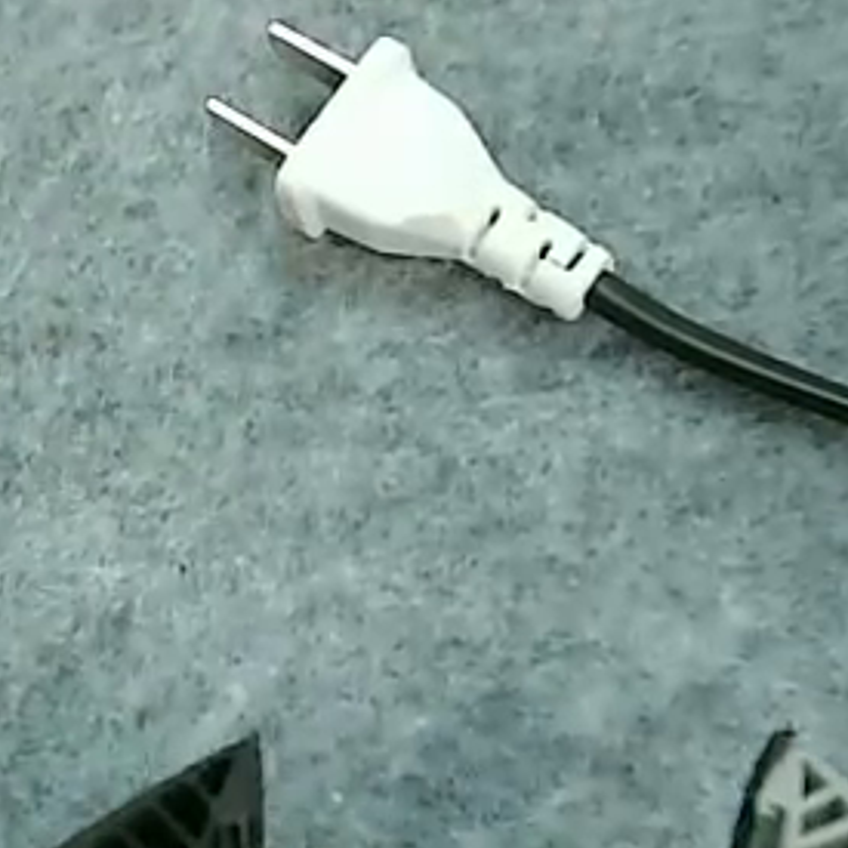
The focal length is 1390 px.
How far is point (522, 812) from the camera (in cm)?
15.3
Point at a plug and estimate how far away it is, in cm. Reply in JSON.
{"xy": [386, 171], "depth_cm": 16.4}
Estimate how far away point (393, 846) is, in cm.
15.5
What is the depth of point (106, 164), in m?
0.184
